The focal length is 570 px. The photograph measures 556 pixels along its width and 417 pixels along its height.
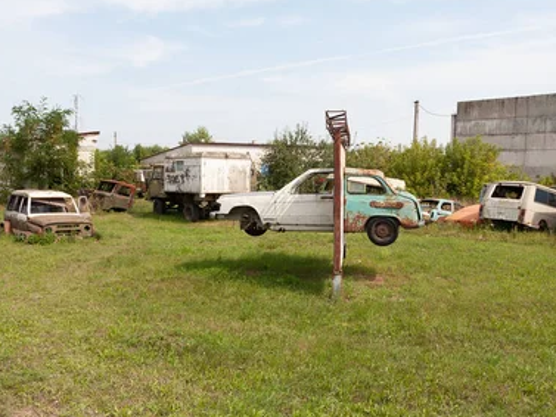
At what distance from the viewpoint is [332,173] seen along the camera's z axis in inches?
414

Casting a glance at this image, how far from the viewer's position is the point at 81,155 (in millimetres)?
31287

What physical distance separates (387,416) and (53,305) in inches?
220

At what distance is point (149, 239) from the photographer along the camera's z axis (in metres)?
16.0

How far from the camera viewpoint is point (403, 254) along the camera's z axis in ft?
42.4

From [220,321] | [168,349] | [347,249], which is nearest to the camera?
[168,349]

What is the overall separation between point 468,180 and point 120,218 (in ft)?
53.0

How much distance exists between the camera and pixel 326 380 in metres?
5.44

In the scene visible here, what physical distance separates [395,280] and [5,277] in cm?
712

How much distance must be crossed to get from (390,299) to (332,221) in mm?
1982

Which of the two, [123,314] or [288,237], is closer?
[123,314]

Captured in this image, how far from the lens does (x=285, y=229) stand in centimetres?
1070

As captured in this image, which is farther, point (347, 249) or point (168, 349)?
point (347, 249)

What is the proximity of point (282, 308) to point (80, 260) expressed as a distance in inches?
235

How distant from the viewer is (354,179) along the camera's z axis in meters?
10.5

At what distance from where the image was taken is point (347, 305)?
852cm

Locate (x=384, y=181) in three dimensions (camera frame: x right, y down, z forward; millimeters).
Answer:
(1972, -492, 10518)

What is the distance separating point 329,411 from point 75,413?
6.93ft

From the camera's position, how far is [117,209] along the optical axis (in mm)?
25705

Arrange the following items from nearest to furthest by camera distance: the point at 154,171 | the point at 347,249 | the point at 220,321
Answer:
the point at 220,321 → the point at 347,249 → the point at 154,171

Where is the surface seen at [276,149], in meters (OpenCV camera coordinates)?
(-0.07, -2.90, 27.90)

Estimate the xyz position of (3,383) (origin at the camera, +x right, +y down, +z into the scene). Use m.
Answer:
(-2.54, 1.62, 5.27)

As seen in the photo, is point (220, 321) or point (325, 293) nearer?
point (220, 321)
